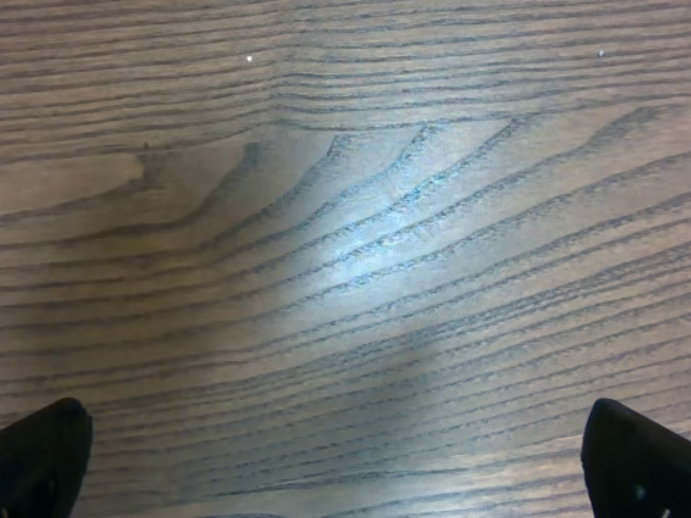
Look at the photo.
> distance from camera to point [262, 75]?
1. 159 millimetres 2. 113 millimetres 3. 80 millimetres
1
> Which is closest to the camera between point [660, 207] and point [131, 41]?
1. point [131, 41] 2. point [660, 207]
1
> Judging by depth only, is point [59, 429] nearer to the viewer than point [685, 325]?
1. No 2. Yes
2
